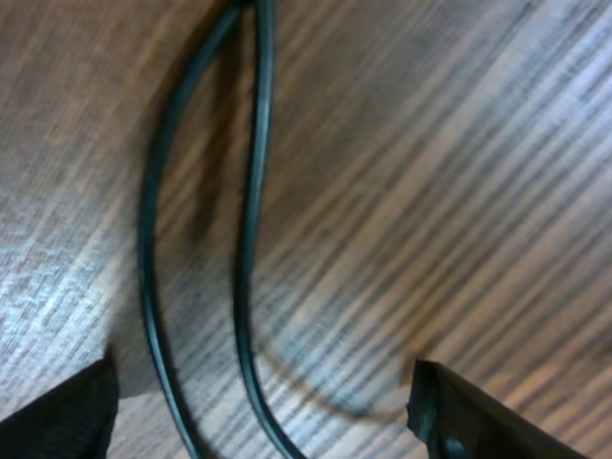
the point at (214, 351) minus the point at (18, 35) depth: 3 centimetres.
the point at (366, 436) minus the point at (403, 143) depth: 3 centimetres.
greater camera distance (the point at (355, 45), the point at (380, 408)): The point at (380, 408).
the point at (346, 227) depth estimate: 9 centimetres.
